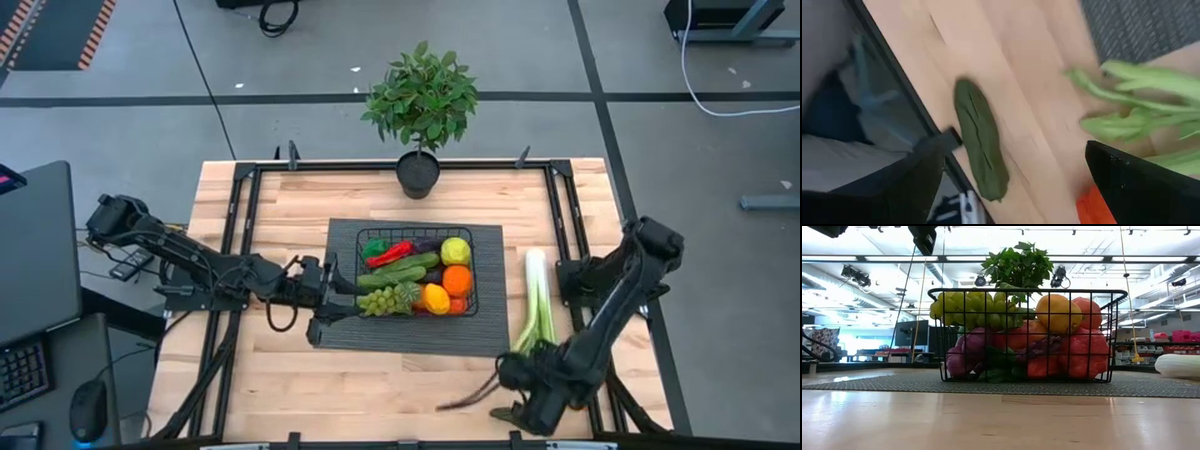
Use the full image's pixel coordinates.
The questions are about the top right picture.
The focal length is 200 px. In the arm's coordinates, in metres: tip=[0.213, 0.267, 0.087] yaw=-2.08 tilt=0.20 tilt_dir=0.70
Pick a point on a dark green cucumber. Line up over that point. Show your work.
Dark green cucumber: pixel (981, 146)
Where the gripper would land: (1029, 103)
Gap right in the image ≈ -0.044 m
Gap up in the image ≈ -0.040 m
Image right, in the arm's axes = (cos(yaw), sin(yaw)) = (cos(-2.08), sin(-2.08)) = (-0.487, -0.873)
Image up, in the arm's axes = (-sin(yaw), cos(yaw)) = (0.873, -0.487)
Move = gap right × image right + gap up × image up = -0.044 × (-0.487, -0.873) + (-0.040) × (0.873, -0.487) = (-0.013, 0.058) m
Target = tip + move = (0.213, 0.267) + (-0.013, 0.058) = (0.200, 0.325) m
Length of the move = √((-0.013)² + 0.058²) = 0.059 m
Lined up before the move (within 0.02 m)? 0.059 ≥ 0.02, so no
